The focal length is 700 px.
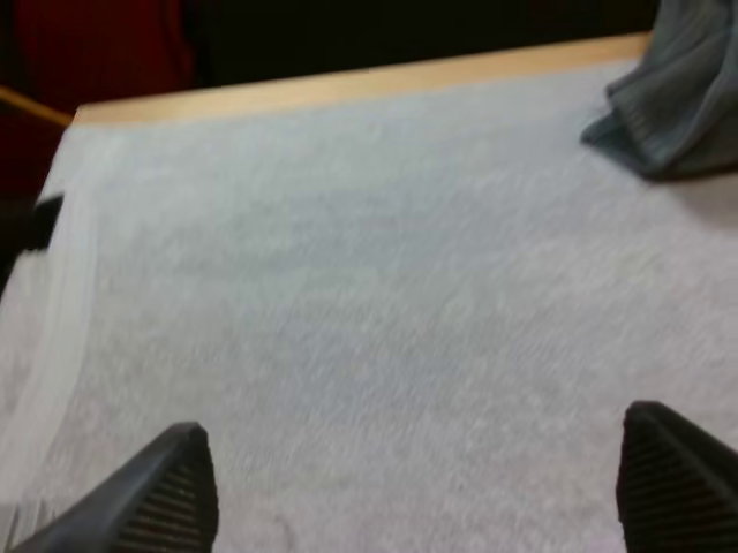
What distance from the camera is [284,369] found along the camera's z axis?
1.428 ft

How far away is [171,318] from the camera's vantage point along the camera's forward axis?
475 mm

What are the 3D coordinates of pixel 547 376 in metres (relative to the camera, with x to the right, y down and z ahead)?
(0.096, 0.052, 0.417)

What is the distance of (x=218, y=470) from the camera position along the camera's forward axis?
1.263ft

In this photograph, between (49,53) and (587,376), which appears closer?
(587,376)

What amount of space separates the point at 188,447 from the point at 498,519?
0.289m

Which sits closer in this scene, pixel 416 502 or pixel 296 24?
pixel 416 502

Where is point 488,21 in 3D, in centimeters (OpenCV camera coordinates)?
(11.8, -30.4, 80.1)

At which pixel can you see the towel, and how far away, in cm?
(680,99), 54.0 cm

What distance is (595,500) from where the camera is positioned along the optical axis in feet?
1.176

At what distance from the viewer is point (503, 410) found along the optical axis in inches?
15.81

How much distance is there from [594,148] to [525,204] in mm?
94

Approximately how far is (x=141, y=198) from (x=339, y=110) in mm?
200

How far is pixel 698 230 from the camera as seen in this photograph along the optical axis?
0.499 meters

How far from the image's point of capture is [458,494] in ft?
1.199

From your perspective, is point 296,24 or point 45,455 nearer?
point 45,455

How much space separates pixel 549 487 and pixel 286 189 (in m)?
0.324

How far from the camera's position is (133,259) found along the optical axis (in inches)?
20.56
